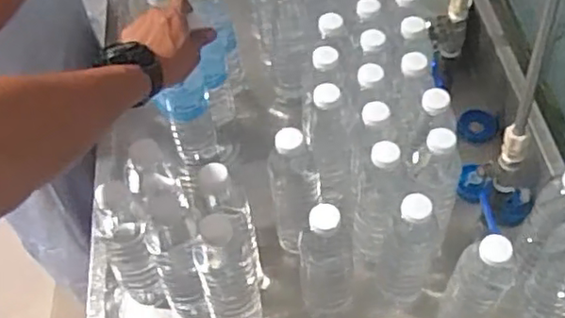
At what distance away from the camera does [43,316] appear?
174.4 centimetres

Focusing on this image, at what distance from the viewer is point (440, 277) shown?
2.879 feet

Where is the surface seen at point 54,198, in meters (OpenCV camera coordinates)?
(-0.433, 0.077, 1.244)

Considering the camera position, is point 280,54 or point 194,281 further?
point 280,54

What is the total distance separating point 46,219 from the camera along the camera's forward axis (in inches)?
49.87

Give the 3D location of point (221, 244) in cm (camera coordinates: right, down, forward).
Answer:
(-6.0, 8.6, 63.1)

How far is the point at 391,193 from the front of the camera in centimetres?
74.0

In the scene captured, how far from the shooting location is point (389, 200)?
0.74m

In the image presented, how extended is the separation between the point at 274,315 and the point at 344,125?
0.26 metres

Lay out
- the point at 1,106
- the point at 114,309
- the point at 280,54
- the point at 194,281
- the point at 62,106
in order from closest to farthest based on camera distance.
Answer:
1. the point at 1,106
2. the point at 62,106
3. the point at 194,281
4. the point at 114,309
5. the point at 280,54

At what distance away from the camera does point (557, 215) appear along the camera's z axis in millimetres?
663

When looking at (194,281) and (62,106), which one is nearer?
(62,106)

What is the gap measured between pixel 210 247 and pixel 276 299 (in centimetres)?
20.4

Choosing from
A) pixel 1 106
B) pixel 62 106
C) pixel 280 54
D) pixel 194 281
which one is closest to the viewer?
pixel 1 106

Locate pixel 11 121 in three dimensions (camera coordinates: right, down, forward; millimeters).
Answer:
(-208, -29, 509)

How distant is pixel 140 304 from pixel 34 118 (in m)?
0.36

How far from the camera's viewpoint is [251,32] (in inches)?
43.20

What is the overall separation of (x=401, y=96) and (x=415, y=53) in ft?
0.21

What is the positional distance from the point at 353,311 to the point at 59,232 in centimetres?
72.7

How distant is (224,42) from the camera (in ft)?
2.89

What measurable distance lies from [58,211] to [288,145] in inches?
28.42

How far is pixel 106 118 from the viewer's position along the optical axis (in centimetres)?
59.3
